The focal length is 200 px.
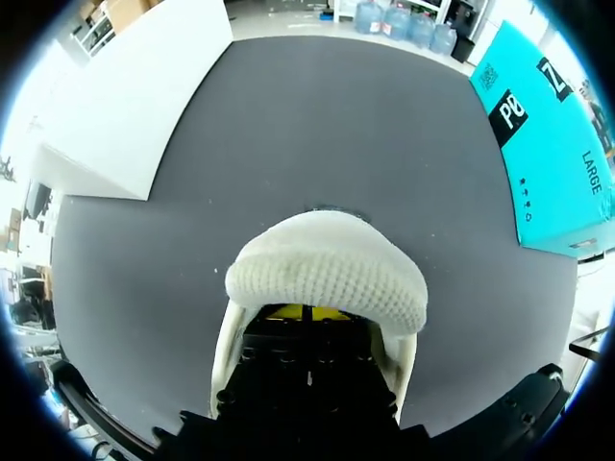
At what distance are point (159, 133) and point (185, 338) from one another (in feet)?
0.665

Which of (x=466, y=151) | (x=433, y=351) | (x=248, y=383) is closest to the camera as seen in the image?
(x=248, y=383)

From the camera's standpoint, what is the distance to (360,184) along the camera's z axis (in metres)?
0.156

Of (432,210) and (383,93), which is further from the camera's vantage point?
(383,93)

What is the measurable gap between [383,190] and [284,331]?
0.128 m

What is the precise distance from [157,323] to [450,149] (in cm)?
33.5

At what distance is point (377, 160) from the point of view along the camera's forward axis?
6.31 inches

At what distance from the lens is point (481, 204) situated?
0.149 metres

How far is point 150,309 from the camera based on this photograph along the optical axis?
0.138 meters

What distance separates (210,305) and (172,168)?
5.50 inches

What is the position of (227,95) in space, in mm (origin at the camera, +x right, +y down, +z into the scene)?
(-95, -152, 186)

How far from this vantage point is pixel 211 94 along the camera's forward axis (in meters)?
0.189

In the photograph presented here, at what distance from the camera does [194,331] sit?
0.134 m

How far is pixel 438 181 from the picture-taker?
15.5 centimetres

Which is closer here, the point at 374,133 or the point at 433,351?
the point at 433,351

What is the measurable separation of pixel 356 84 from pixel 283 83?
0.082m

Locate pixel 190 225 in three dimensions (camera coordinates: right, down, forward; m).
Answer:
(-0.101, -0.001, 0.154)

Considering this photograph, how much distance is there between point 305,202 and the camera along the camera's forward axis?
154mm

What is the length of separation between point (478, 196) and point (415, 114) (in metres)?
0.107

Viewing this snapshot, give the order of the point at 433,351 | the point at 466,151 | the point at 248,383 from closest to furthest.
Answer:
the point at 248,383 → the point at 433,351 → the point at 466,151

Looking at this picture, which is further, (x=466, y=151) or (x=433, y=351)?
(x=466, y=151)

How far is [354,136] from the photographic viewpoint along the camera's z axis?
0.545 feet

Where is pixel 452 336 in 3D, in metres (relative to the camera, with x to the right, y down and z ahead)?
(0.125, 0.096, 0.125)
